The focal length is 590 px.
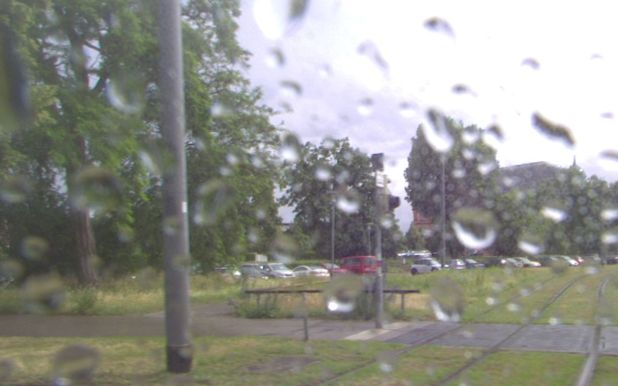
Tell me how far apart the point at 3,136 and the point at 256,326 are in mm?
6230

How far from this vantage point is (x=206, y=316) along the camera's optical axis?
16625mm

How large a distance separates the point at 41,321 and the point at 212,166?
12668 millimetres

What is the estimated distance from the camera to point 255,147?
105 ft

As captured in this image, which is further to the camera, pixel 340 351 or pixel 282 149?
pixel 282 149

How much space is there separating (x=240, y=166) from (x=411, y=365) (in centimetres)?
2413

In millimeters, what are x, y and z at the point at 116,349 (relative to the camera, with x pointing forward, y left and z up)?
(10337, 3229, -2569)

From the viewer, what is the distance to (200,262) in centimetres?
2948

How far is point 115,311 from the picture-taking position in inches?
696

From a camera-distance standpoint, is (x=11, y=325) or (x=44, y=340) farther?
(x=11, y=325)

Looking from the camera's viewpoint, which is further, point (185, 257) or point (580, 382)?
point (185, 257)

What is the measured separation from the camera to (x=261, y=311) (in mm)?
16260

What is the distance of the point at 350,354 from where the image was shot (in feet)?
31.3

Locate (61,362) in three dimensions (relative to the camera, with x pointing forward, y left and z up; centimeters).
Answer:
(915, 365, -244)

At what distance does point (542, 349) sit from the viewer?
30.3ft

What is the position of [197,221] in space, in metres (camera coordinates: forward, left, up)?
(27.63, 4.93, -1.28)

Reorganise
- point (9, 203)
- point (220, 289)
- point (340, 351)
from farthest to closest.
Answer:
1. point (9, 203)
2. point (220, 289)
3. point (340, 351)

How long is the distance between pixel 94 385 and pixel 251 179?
21.8 metres

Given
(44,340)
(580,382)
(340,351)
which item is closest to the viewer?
(580,382)

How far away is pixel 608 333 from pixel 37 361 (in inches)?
411

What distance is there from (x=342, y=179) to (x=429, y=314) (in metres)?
60.5

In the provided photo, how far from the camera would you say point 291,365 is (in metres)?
8.67

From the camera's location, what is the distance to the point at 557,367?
7852 mm
